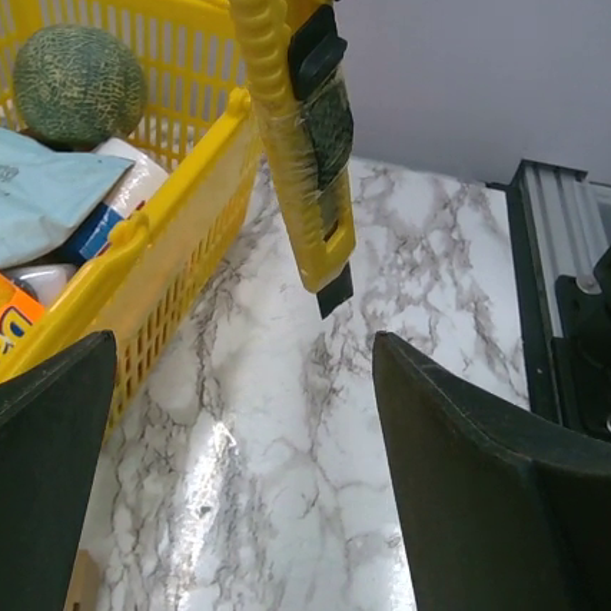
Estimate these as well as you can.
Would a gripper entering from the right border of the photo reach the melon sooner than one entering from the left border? no
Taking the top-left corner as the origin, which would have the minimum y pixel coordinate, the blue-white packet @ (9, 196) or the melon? the melon
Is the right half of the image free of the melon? yes
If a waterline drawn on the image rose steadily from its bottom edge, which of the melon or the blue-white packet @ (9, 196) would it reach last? the melon
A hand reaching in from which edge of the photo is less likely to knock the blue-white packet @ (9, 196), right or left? right
